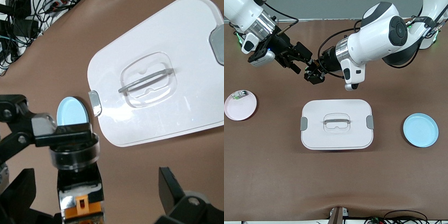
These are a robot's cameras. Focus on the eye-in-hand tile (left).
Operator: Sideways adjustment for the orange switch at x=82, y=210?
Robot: 1.0 cm left
